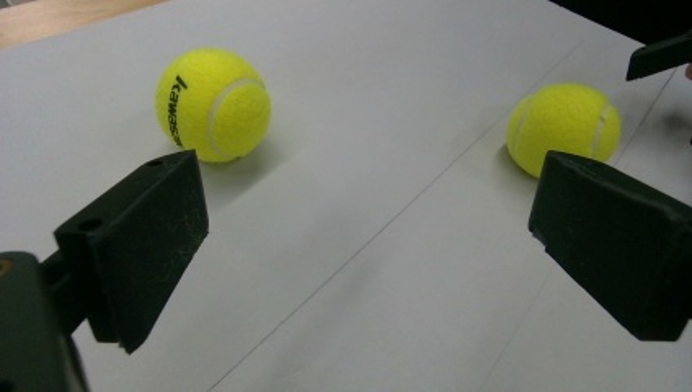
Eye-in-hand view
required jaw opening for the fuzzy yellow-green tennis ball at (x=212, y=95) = 6.1 centimeters.
